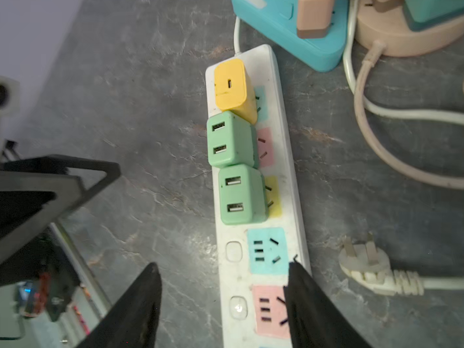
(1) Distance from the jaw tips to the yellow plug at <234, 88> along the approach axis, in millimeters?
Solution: 122 millimeters
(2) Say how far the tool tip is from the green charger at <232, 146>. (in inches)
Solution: 3.7 inches
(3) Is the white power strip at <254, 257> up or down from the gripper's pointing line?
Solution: down
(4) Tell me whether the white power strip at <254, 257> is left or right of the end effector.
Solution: right
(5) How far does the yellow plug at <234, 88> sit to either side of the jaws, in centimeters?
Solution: right 1.1 centimeters
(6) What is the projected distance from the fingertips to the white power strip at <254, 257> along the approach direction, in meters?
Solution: 0.072 meters
